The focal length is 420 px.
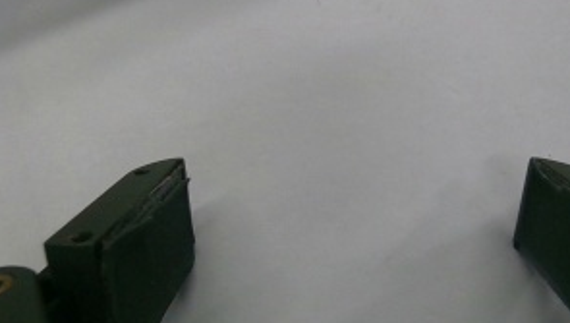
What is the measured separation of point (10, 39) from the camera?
145 millimetres

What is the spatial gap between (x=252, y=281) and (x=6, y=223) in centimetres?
6.5

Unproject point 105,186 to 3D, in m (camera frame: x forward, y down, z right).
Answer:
(0.115, 0.007, -0.047)

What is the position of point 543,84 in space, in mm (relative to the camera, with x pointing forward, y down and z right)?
(121, -24, 78)

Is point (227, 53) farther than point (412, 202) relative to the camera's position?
Yes

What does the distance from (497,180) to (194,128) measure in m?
0.085

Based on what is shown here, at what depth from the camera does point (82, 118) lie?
0.128m

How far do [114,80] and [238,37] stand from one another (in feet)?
0.130

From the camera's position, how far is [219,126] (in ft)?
0.401

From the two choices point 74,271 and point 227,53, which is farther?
point 227,53

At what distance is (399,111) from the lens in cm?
12.0

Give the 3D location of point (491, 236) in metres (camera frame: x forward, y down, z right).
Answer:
(0.100, 0.019, 0.052)

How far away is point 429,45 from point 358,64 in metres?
0.024

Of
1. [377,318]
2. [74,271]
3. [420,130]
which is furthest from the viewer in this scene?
[420,130]

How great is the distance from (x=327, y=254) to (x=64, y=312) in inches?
2.23

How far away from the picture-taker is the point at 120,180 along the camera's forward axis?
0.085 metres

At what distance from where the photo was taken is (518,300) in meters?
0.092

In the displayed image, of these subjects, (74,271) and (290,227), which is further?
(290,227)

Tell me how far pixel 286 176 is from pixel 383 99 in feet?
0.123

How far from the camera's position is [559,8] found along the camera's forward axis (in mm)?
135

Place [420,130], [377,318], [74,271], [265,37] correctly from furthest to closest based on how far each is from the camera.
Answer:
1. [265,37]
2. [420,130]
3. [377,318]
4. [74,271]

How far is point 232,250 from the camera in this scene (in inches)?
4.10

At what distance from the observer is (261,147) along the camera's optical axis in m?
0.118
